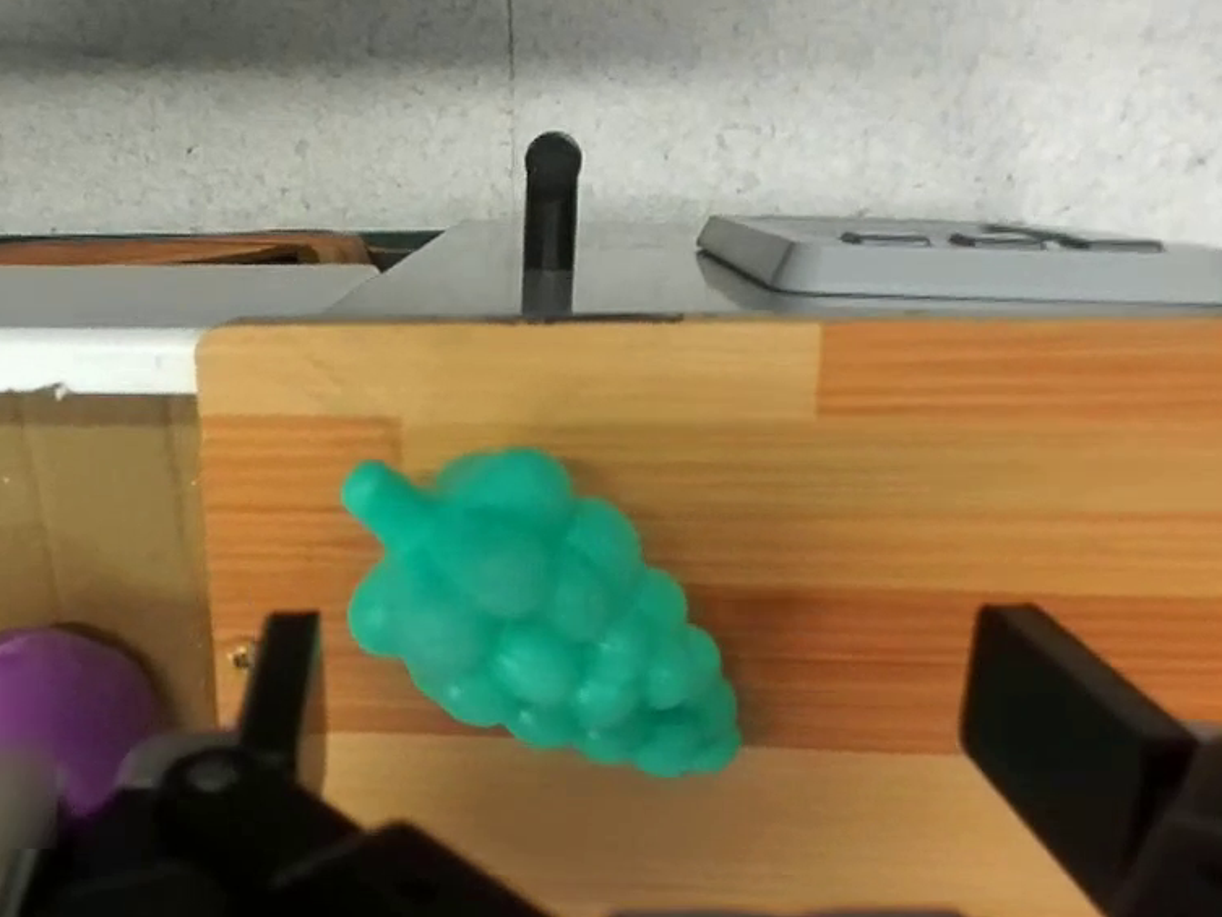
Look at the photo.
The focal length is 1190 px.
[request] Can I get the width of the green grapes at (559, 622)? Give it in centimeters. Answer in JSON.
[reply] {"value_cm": 4.2}
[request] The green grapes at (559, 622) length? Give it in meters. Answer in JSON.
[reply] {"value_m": 0.082}
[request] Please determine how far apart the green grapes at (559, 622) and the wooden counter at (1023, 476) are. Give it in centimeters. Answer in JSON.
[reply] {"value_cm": 8.7}
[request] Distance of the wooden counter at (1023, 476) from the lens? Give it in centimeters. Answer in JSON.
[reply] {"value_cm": 20.2}
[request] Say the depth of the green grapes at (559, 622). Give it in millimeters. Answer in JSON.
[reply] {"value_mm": 180}
